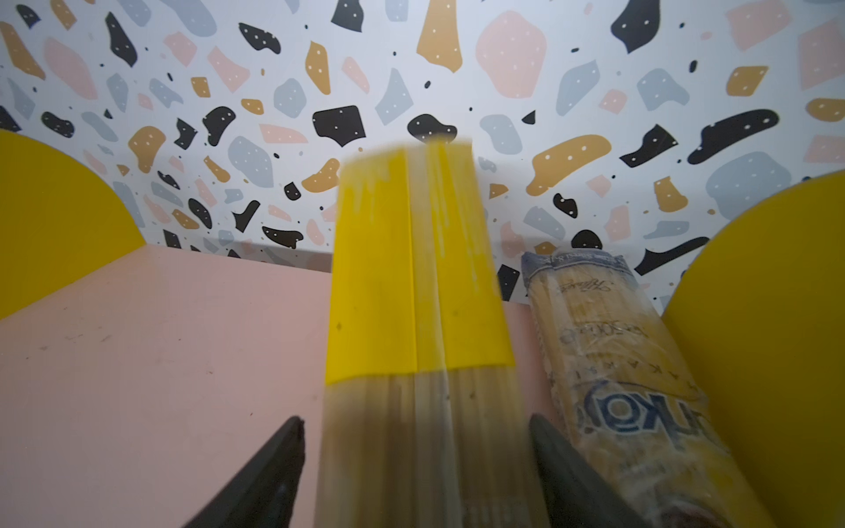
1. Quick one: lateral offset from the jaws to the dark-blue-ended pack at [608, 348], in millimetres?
Right 99 millimetres.
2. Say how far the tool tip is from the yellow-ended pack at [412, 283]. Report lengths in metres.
0.049 metres.
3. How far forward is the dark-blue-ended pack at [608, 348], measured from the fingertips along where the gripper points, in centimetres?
5.3 centimetres.
